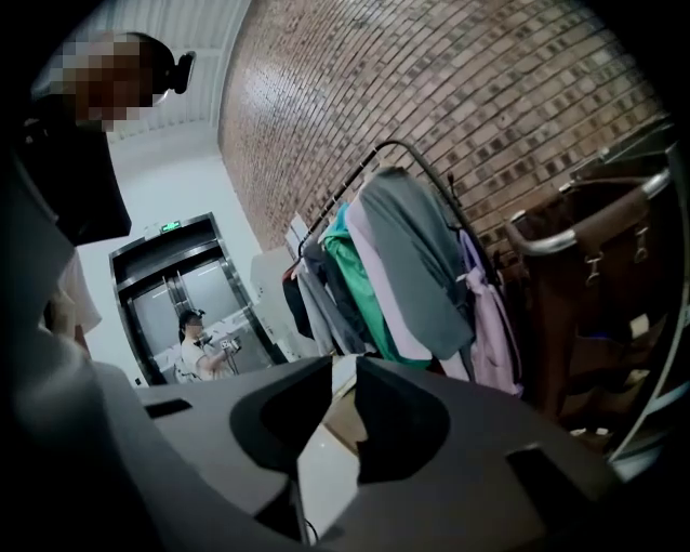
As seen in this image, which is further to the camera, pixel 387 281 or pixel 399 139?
pixel 399 139

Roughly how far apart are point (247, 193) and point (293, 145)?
1602 millimetres

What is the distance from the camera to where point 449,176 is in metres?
0.548

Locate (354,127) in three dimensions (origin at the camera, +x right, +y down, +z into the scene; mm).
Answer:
(50, -816, 708)

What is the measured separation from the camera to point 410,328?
41.0cm

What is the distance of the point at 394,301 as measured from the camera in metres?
0.431

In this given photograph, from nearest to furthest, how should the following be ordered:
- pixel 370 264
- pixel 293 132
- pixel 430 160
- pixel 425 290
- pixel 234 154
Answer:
pixel 425 290, pixel 370 264, pixel 430 160, pixel 293 132, pixel 234 154

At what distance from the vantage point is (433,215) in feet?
1.620

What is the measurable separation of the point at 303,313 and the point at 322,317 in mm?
153

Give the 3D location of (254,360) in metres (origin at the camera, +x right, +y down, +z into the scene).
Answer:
(-1.628, 1.538, 2.543)

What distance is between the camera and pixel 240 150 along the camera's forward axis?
5.938 feet

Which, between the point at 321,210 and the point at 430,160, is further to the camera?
the point at 321,210

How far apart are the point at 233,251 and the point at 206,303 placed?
1.025m

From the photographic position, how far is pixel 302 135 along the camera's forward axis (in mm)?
972

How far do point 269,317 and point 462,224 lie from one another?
1.738m

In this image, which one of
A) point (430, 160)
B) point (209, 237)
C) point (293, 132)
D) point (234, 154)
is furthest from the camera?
point (209, 237)

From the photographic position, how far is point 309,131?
2.986 ft

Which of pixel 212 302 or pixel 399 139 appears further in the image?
pixel 212 302

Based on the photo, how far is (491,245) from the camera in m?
0.542

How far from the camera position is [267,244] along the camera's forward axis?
2.320 m

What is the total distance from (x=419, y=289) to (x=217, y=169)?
4239mm

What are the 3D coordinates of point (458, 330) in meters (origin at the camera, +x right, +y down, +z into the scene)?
(0.292, 0.142, 0.363)

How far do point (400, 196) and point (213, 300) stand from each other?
3185 millimetres
